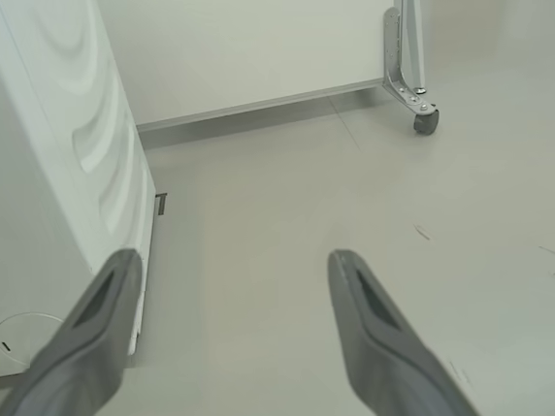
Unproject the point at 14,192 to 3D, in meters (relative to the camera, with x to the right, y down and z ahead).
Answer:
(-0.269, -0.017, 0.458)

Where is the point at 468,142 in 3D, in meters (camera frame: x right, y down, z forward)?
(0.387, -0.133, 1.051)

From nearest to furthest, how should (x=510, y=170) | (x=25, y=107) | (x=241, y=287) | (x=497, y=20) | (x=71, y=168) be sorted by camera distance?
(x=25, y=107) < (x=71, y=168) < (x=241, y=287) < (x=510, y=170) < (x=497, y=20)

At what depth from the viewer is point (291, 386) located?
1.928 feet

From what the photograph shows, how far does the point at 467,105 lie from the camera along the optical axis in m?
1.20

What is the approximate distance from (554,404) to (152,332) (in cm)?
51.7

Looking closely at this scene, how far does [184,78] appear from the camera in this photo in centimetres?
108.2

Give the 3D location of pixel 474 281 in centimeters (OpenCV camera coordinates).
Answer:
(28.0, 10.8, 71.2)

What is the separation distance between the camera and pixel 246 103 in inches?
45.09

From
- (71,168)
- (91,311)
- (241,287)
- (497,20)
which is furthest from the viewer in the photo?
(497,20)

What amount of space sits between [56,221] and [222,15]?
2.297 ft

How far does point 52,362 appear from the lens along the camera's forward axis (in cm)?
7.1

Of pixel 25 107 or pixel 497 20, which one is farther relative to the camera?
pixel 497 20

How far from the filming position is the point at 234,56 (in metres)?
1.08

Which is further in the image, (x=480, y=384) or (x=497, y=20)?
(x=497, y=20)

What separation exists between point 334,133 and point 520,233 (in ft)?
1.64

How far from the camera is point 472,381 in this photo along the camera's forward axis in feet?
1.88

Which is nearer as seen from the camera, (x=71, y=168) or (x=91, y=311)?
(x=91, y=311)

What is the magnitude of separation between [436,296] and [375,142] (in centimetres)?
48.9

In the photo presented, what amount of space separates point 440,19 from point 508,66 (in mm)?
520

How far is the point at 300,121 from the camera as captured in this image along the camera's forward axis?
1.25m

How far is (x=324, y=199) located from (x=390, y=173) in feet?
0.49

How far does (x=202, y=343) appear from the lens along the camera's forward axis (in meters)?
0.66
